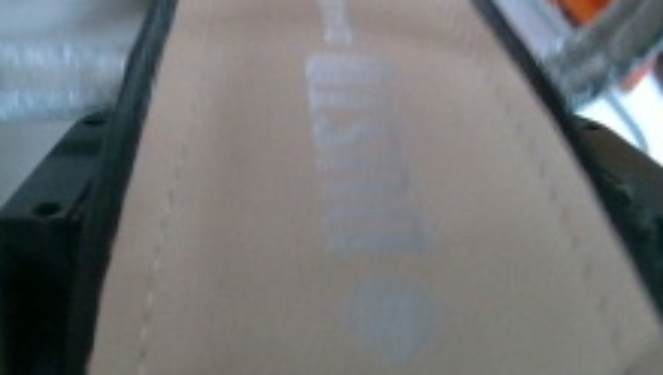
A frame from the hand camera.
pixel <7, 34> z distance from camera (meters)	0.130
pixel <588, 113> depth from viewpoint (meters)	0.139
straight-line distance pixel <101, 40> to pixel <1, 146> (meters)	0.031
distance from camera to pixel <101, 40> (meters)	0.133
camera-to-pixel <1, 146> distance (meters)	0.116
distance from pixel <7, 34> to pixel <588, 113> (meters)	0.122
